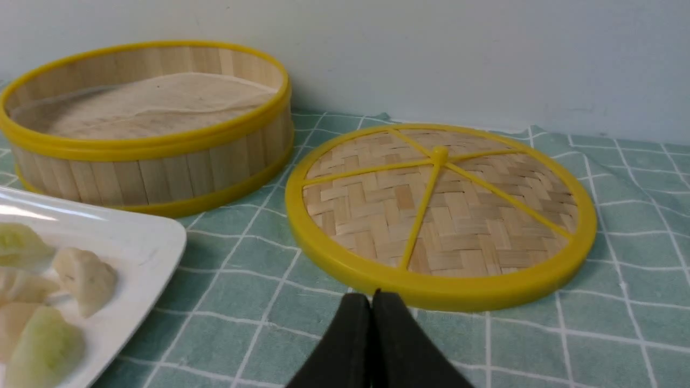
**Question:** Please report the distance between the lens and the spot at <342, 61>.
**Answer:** About 562 millimeters from the camera.

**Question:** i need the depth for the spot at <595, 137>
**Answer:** Approximately 547 millimeters.

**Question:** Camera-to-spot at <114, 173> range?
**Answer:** The camera is 387 millimeters from the spot at <114, 173>.

